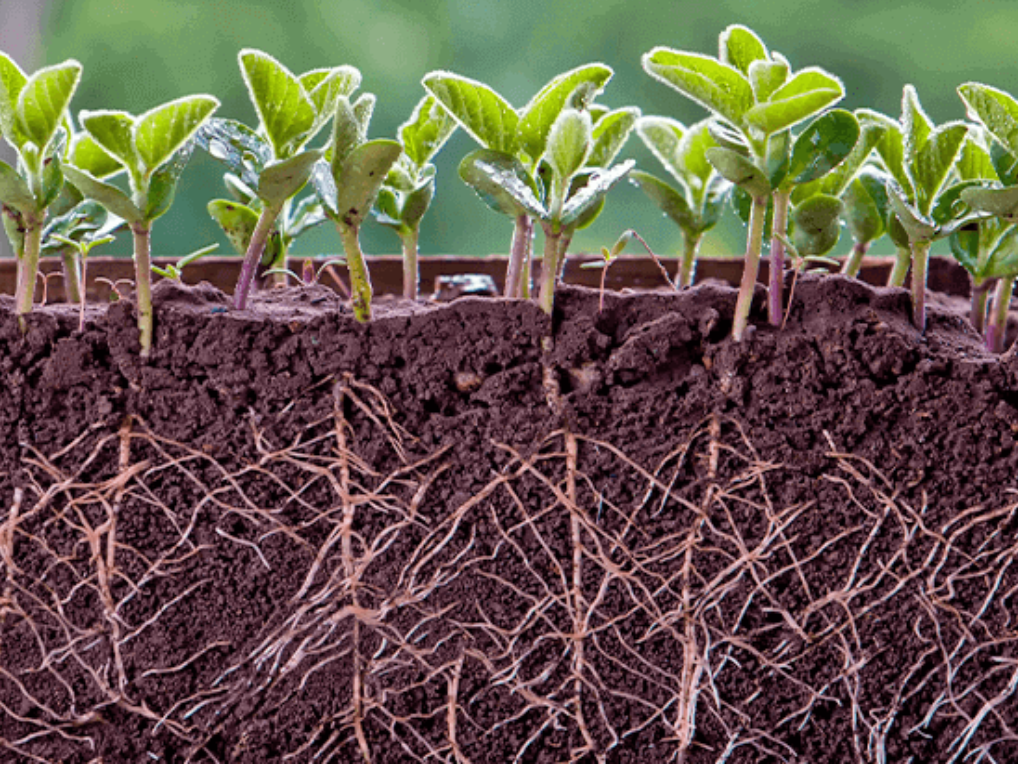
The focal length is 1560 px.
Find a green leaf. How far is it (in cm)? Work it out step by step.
Pixel: (703, 80)
Edge pixels: (645, 54), (751, 106)
Size in pixels = √((751 - 645)² + (106 - 54)²) = 118 px
Physical size ≈ 3.7 cm
Distance = focal length × physical size / size in pixels = 1560 × 3.7 / 118 = 48.9 cm
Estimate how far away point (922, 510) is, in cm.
51.3
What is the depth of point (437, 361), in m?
0.507
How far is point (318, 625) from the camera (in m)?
0.519
